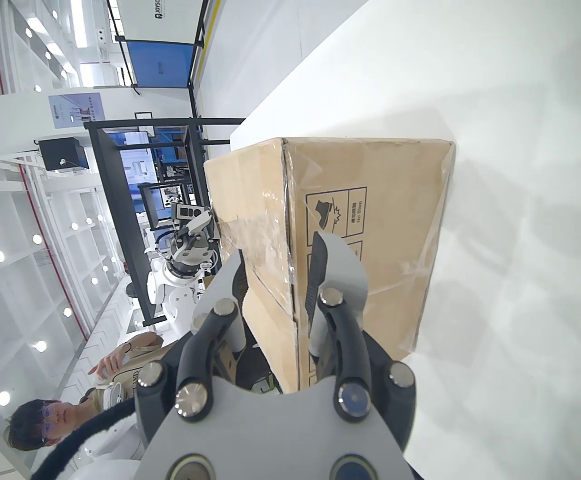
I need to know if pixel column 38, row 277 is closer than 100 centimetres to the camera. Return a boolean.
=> False
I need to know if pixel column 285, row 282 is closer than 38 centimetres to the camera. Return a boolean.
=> True
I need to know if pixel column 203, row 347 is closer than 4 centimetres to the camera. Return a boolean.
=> False
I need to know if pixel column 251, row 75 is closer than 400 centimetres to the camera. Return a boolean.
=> True
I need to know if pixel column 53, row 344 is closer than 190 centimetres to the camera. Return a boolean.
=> False
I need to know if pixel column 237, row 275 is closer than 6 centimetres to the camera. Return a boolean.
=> False
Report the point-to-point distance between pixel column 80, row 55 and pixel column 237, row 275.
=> Roughly 571 centimetres in a straight line.
